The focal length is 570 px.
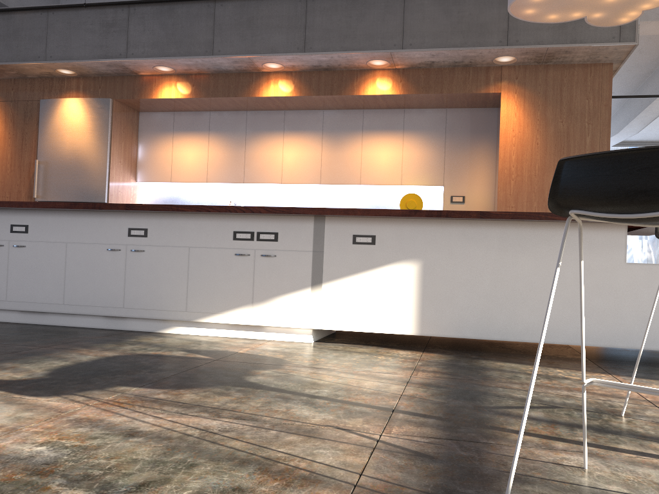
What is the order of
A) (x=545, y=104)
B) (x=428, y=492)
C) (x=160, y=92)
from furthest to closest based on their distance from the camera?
(x=160, y=92)
(x=545, y=104)
(x=428, y=492)

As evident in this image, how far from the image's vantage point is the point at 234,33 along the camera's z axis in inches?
235

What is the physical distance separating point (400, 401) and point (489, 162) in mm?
4603

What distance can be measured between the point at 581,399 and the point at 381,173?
4482 millimetres

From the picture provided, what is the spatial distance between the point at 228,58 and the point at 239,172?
1.45m

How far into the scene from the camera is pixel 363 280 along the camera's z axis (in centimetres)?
400

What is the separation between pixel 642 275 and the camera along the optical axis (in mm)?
3654

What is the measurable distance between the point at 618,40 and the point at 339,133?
10.1ft

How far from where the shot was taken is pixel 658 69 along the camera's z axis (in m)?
9.12

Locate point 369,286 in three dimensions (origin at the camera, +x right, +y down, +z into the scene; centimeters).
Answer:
(11, 19, 399)

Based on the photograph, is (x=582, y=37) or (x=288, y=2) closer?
(x=582, y=37)

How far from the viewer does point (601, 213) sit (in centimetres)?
129

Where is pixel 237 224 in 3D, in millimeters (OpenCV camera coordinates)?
(-856, -259, 4182)

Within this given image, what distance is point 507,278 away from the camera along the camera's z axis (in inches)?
150

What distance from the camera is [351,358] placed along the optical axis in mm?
3471

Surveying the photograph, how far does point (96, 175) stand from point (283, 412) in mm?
5579

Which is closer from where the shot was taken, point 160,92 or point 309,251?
point 309,251

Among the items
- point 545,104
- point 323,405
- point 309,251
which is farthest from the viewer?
point 545,104

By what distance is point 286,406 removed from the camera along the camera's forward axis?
7.29ft

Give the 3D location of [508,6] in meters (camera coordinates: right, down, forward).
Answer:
(1.21, -1.98, 4.46)

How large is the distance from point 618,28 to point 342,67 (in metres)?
2.72

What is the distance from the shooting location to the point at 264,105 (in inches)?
265

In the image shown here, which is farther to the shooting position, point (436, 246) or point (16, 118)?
point (16, 118)
